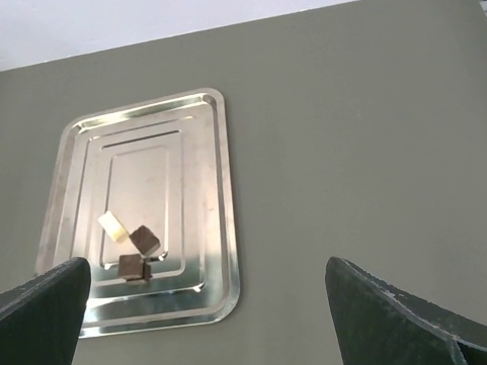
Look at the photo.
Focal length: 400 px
> Must the jaws be moved left so they line up with the steel tray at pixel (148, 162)?
Yes
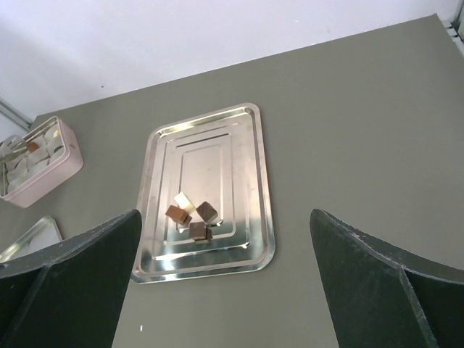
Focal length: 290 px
> Must the jaws be moved left so they line up with the steel tray at pixel (206, 157)?
Yes
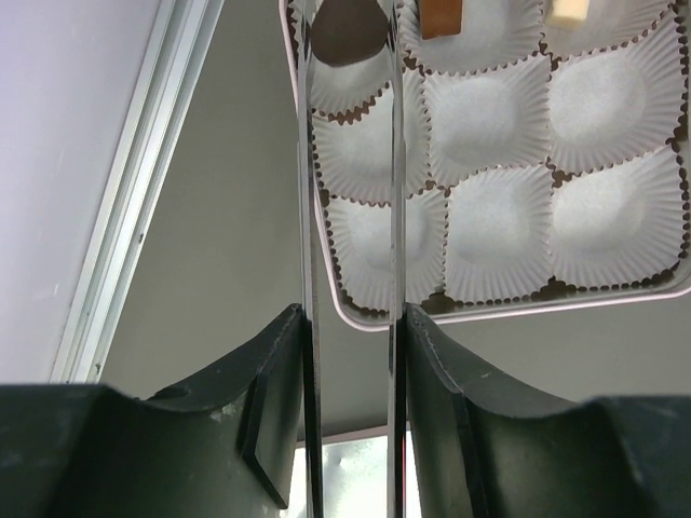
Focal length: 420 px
> Must the jaws be moved left so they line up with the tray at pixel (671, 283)?
No
